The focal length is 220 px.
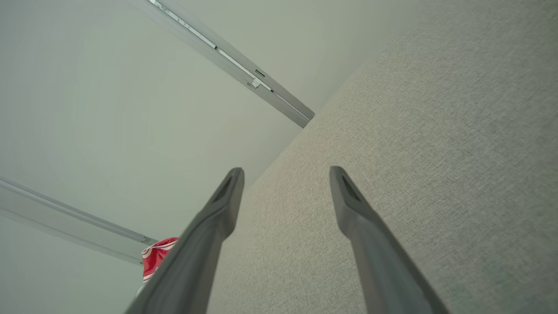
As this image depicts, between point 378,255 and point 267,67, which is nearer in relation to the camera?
point 378,255

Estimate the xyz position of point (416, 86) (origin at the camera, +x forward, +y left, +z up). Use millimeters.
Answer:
(259, -171, 85)

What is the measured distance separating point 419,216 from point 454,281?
0.171 feet

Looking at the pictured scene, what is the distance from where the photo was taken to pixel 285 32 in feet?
2.03

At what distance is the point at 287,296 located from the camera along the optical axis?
25.3 centimetres

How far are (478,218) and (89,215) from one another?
1.31 m

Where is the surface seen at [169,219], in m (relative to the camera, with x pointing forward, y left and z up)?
(0.983, 0.500, -0.294)

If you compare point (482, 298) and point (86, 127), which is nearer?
point (482, 298)

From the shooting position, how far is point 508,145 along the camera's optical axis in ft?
0.51

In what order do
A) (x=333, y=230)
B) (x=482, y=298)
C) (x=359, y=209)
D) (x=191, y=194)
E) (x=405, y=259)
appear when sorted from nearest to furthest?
(x=405, y=259) → (x=359, y=209) → (x=482, y=298) → (x=333, y=230) → (x=191, y=194)

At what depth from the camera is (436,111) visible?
21.9 cm

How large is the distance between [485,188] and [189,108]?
2.453 ft

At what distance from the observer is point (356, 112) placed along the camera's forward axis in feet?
1.08

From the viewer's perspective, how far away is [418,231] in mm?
177

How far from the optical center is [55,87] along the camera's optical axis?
663mm

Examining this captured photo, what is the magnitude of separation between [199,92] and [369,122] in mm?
574

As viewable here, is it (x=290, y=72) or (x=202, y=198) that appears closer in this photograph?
(x=290, y=72)

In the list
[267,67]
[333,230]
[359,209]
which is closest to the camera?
[359,209]

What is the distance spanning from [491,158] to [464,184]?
0.090 feet

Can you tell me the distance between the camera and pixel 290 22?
1.984 ft

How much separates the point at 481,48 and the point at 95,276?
1494mm

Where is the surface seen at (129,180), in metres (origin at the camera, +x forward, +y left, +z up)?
(0.862, 0.605, -0.101)

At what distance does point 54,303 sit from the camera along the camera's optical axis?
1.04 metres
